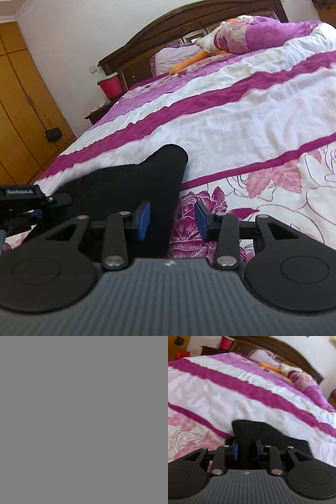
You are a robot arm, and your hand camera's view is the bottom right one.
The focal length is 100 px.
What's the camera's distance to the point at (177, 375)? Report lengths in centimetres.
29.2 centimetres
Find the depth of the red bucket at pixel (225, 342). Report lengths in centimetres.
133.7 centimetres
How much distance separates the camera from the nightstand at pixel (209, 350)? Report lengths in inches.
50.6 inches
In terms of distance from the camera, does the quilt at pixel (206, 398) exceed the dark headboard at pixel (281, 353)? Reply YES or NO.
NO
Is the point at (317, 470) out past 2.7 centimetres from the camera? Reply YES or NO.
YES
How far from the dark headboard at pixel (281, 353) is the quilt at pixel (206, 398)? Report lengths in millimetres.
1869 millimetres
